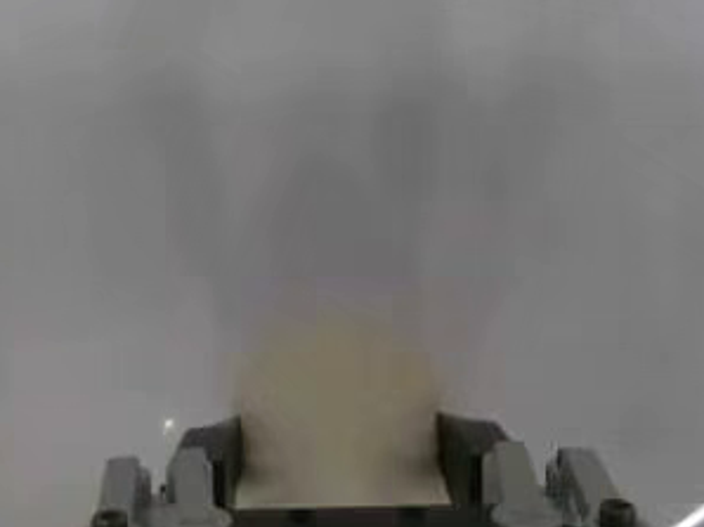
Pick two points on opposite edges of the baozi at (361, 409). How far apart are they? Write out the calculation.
Real span ~ 6.1 cm
Opposite edges: (237, 413), (438, 408)
Apparent span = sqrt((438 - 237)**2 + (413 - 408)**2) = 201 px
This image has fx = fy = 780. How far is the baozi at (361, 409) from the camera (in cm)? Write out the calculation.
Depth = focal length * real span / apparent span = 780 * 6.1 / 201 = 23.7 cm
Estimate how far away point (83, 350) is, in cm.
25.0
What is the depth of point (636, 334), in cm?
26.0
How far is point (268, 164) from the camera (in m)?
0.253
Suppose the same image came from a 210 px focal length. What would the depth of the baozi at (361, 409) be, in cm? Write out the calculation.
Depth = focal length * real span / apparent span = 210 * 6.1 / 201 = 6.4 cm
